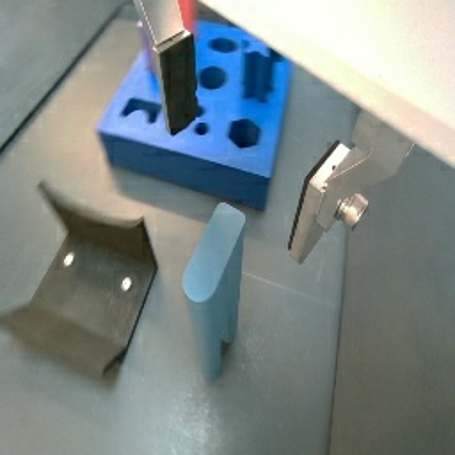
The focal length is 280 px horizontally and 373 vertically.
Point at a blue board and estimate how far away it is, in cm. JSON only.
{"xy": [228, 151], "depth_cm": 33.5}
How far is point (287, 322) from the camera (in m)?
0.298
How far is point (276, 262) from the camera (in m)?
0.328
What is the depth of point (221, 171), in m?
0.335
